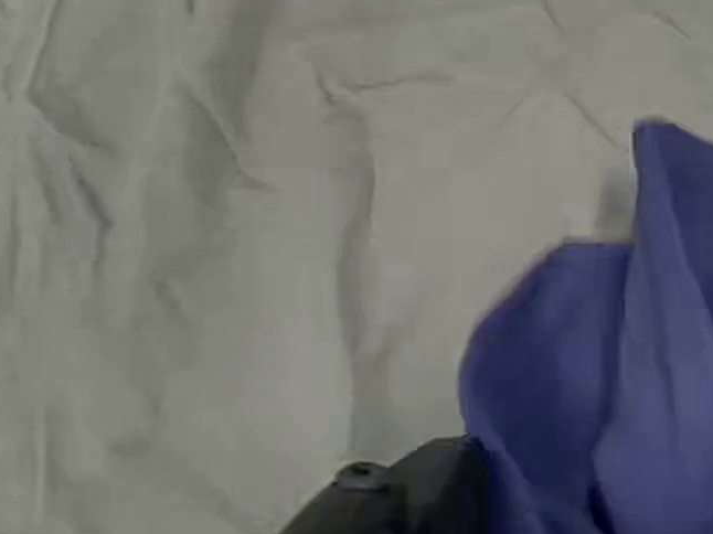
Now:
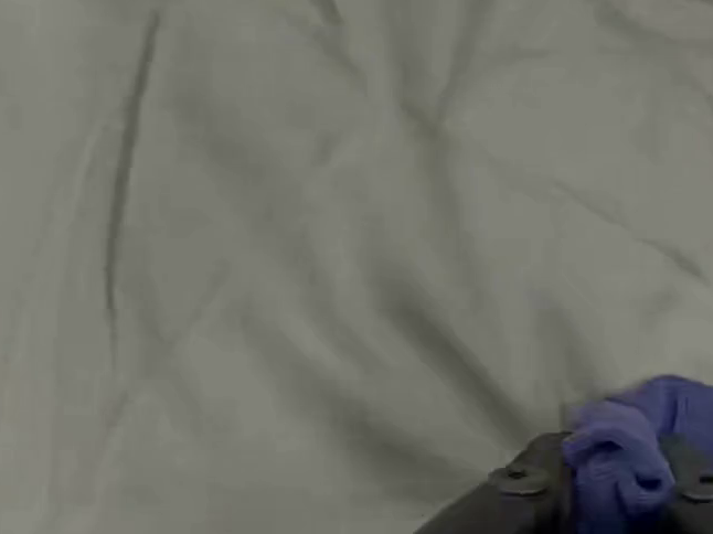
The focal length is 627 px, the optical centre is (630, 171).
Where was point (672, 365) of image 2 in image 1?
out of view
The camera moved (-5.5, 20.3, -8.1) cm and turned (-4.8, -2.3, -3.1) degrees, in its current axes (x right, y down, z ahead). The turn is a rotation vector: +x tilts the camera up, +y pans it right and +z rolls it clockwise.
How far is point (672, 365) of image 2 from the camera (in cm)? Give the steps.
In image 1: out of view, so can't triangulate
Depth ~ 12.0 cm
